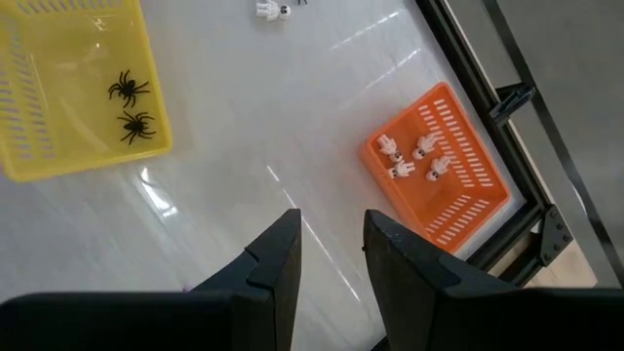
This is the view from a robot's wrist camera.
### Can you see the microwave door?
No.

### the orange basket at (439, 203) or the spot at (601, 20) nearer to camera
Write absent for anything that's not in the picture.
The orange basket at (439, 203).

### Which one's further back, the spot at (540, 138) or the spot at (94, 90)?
The spot at (540, 138).

